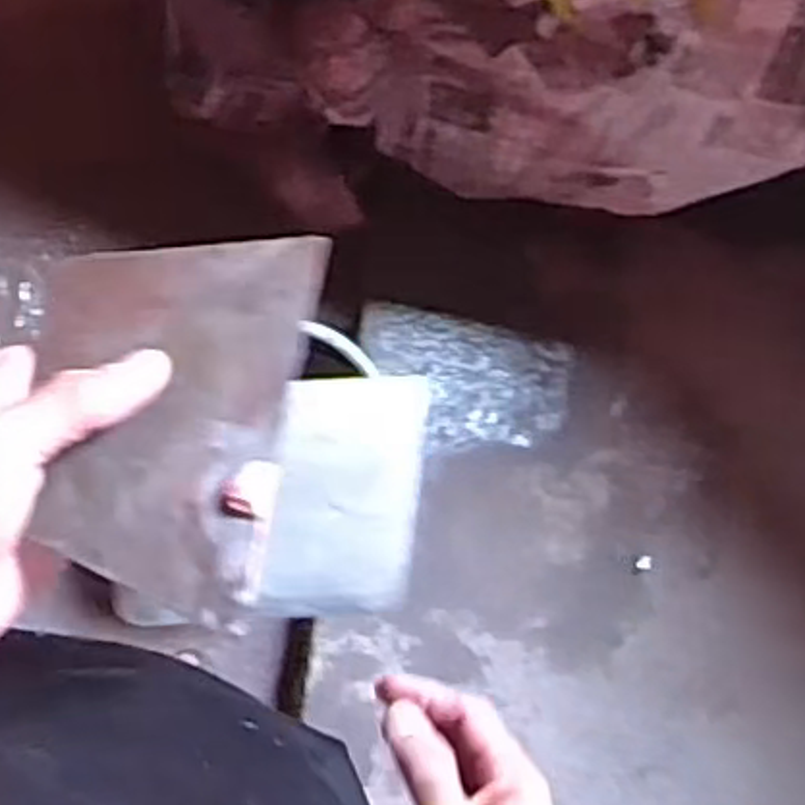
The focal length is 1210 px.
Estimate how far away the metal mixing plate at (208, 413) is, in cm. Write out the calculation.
Opposite edges: (194, 244), (194, 623)
True size ~ 13.7 cm
Size in the image = 623 - 244 = 379 px
Depth = focal length * true size / size in the image = 1210 * 13.7 / 379 = 43.7 cm
